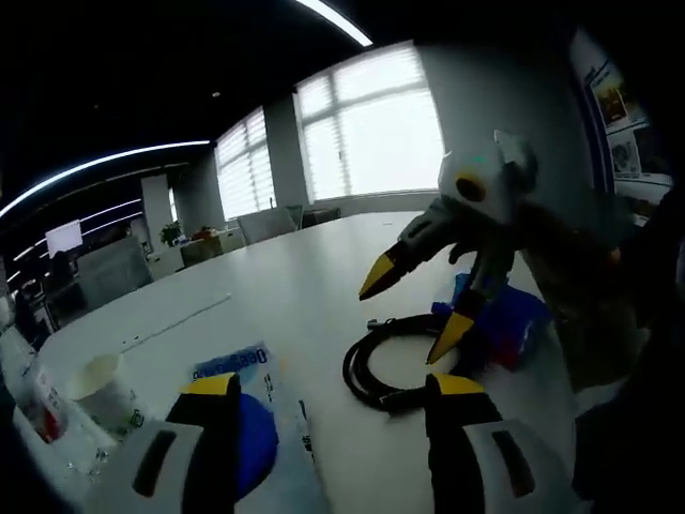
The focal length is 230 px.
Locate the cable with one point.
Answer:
[359,376]

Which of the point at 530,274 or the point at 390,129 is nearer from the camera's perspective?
the point at 530,274

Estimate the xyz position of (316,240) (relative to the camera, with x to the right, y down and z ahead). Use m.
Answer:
(-0.101, -0.130, 0.952)

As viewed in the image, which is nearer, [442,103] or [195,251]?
[442,103]

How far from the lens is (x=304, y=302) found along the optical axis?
0.378 metres

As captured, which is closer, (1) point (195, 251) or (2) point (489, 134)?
(2) point (489, 134)

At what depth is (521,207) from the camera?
12.8 cm

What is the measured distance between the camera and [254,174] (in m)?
3.357

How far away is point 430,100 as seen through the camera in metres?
1.642

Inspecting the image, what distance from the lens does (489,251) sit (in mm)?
164

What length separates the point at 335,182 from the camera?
261.4 cm

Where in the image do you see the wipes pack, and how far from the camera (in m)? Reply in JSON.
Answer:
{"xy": [253, 428], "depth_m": 0.128}

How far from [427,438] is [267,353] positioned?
172mm

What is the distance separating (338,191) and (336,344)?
259.5 centimetres

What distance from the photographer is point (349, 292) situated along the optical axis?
1.276 feet

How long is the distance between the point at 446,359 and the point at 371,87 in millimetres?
2752

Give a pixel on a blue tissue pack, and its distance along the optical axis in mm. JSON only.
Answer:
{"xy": [504, 321], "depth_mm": 173}

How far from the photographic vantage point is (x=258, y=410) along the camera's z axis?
0.148 metres

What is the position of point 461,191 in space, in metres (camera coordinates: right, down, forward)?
(0.096, -0.063, 0.153)

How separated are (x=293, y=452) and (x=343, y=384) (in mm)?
85
